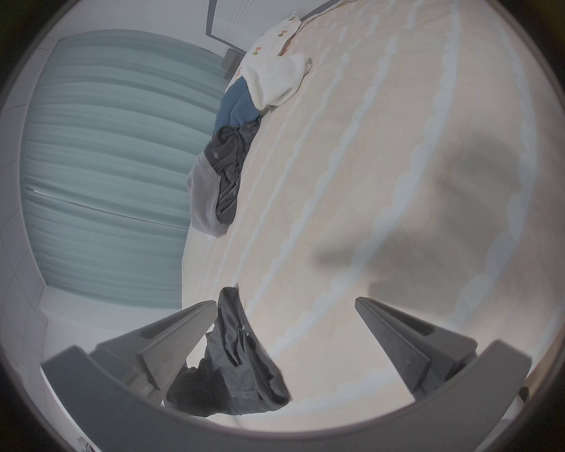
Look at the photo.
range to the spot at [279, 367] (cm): 14.5
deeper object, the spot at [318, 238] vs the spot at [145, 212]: spot at [145, 212]
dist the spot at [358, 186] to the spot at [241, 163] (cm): 33.1
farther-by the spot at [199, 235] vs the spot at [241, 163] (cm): 32.4
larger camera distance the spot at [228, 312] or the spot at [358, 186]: spot at [228, 312]
